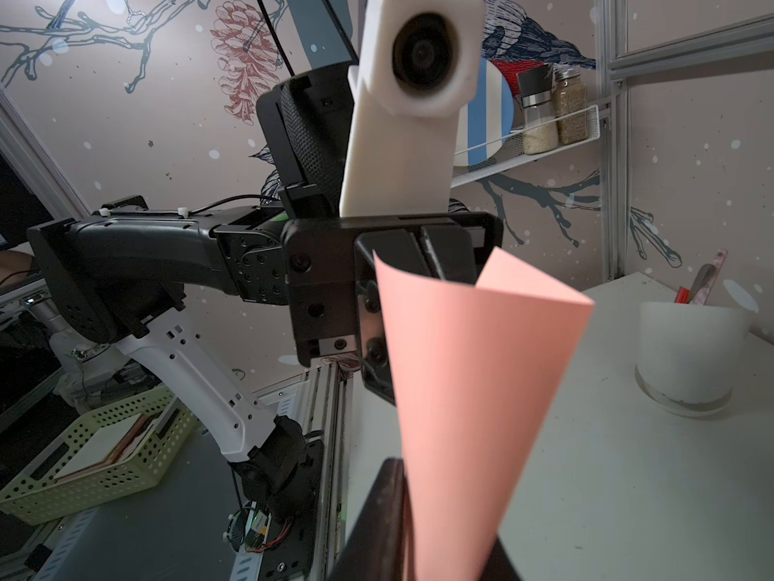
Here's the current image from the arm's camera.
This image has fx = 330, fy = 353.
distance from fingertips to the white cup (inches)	17.7
